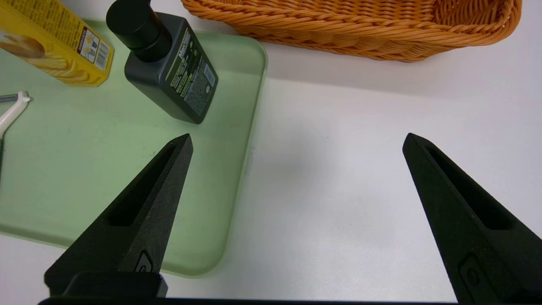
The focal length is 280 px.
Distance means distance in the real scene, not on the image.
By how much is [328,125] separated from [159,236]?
0.807 ft

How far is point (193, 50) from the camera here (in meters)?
0.247

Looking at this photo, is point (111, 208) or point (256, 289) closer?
point (111, 208)

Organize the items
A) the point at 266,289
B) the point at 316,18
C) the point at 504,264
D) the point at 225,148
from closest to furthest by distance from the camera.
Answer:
the point at 504,264, the point at 316,18, the point at 266,289, the point at 225,148

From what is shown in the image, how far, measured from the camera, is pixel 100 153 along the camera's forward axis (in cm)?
31.2

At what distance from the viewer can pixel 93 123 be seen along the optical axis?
32.3 centimetres

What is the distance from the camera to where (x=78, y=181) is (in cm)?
30.7

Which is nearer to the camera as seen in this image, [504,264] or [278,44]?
[504,264]

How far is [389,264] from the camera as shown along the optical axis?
0.264 meters

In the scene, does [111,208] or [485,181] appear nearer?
[111,208]

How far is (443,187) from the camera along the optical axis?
87 mm

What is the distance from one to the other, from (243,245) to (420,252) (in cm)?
17.4

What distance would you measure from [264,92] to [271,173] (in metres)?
0.095

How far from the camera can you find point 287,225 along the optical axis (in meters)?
0.280

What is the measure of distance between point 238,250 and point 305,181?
0.099 meters

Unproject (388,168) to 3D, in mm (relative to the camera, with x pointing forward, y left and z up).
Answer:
(287, -120, -15)

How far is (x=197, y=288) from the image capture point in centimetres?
27.1

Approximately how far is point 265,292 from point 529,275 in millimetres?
241

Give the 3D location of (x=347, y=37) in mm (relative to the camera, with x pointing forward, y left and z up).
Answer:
(271, -73, 115)

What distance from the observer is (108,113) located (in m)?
0.324

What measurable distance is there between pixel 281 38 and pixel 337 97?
93mm

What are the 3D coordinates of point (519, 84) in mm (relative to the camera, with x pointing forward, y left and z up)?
(299, -271, 77)

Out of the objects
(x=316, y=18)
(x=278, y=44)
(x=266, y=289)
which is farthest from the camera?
(x=278, y=44)
